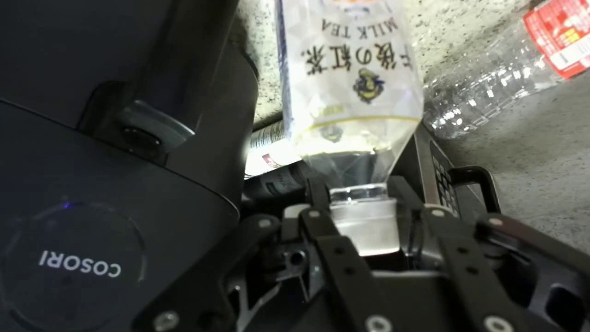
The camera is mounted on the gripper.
Query: Q: distance between the spot at pixel <477, 247> and the spot at pixel <35, 56>? Report lengths in metres.
Result: 0.209 m
Query: How far from the spot at pixel <250, 59> is the spot at pixel <28, 210>? Report lengths in metres.
Result: 0.232 m
Query: Distance from the spot at pixel <182, 151> to the spot at pixel <139, 86>? Report lengths in metres.
Result: 0.067 m
